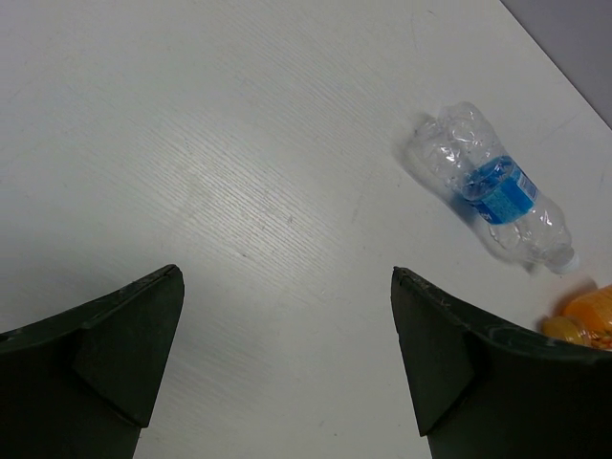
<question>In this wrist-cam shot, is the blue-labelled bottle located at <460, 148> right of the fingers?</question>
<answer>yep</answer>
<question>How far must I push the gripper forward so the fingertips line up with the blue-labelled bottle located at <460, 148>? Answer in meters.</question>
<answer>0.214</answer>
